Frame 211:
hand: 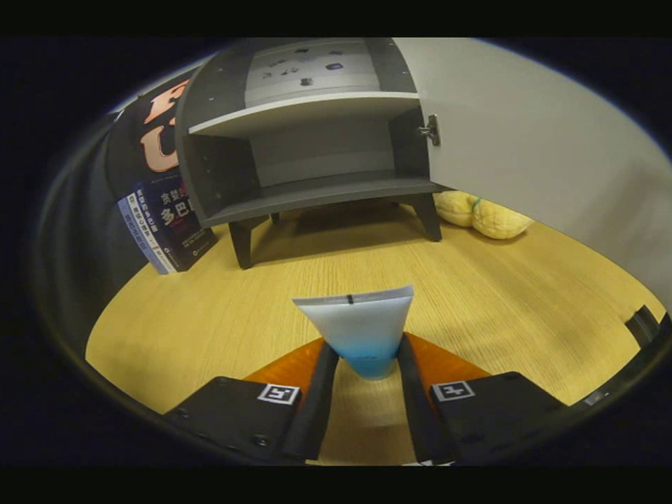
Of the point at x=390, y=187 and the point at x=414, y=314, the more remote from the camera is the point at x=390, y=187.
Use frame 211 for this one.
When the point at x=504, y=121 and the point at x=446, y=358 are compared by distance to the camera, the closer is the point at x=446, y=358.
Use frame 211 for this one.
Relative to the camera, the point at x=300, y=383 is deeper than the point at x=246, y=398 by 22 mm.
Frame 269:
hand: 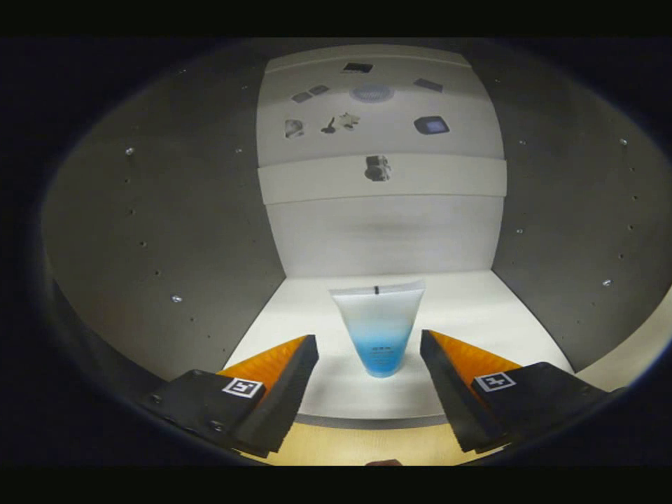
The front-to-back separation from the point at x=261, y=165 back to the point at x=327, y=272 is 64 mm.
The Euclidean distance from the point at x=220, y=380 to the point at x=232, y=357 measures 190 mm.
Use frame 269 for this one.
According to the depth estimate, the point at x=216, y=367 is 203 mm from the camera.
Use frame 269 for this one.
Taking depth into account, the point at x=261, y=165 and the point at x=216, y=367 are 334 mm apart.
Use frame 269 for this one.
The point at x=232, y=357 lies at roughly 231 mm from the camera.
